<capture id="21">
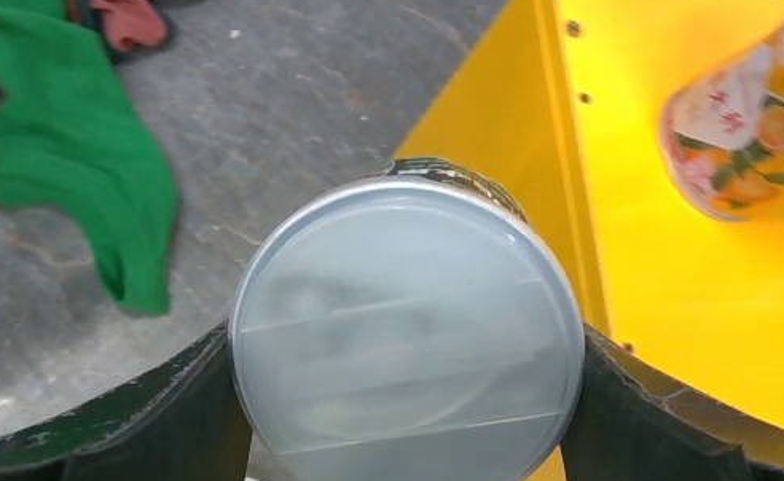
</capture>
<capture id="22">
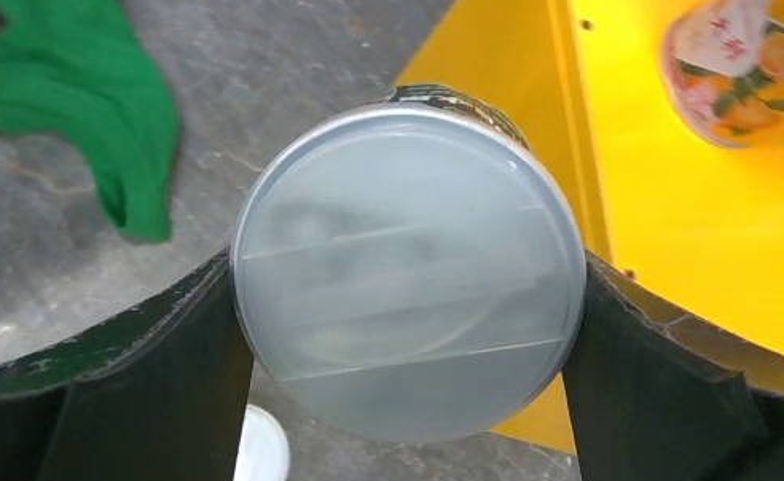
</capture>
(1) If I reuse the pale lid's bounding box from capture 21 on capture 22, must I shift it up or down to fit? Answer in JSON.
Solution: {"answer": "up"}
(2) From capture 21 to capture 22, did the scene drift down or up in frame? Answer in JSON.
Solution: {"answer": "up"}
